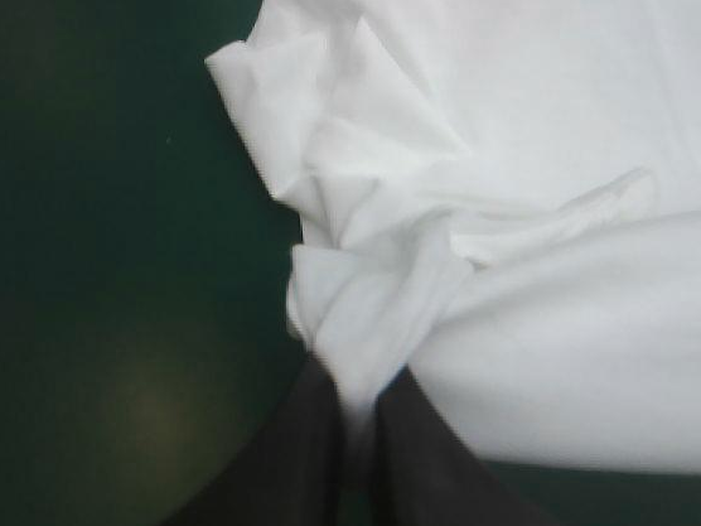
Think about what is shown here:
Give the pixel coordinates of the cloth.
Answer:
[371,300]

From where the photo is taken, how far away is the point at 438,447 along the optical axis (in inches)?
3.28

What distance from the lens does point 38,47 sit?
261mm

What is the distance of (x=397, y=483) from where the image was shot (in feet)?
0.248

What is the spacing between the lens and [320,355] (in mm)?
113

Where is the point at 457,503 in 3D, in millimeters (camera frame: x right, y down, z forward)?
(12, 26, 71)

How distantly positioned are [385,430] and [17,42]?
10.05 inches

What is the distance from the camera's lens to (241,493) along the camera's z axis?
0.239 feet

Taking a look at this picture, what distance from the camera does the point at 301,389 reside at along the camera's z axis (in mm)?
99

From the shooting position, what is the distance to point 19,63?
26.2 cm

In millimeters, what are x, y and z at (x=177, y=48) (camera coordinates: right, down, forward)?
(-72, -89, 255)

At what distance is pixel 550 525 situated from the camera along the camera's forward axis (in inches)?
2.60
